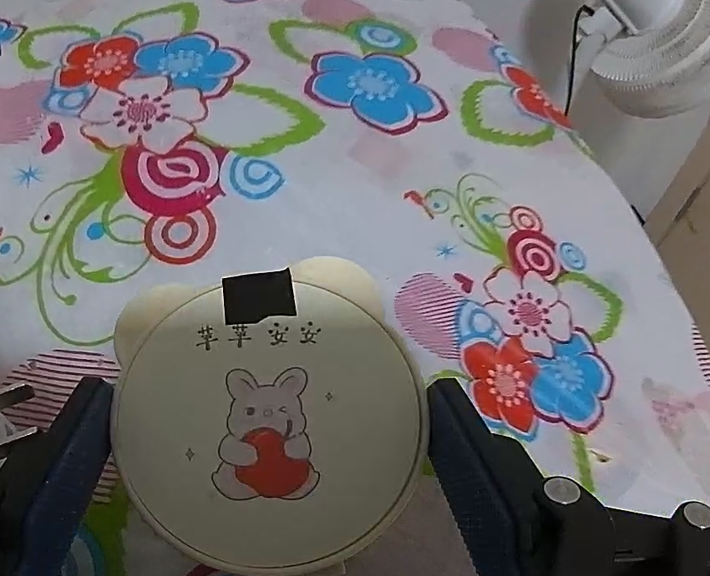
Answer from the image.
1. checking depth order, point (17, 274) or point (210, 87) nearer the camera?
Point (17, 274).
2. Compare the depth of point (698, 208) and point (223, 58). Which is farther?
Point (698, 208).
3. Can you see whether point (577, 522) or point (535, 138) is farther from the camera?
Point (535, 138).
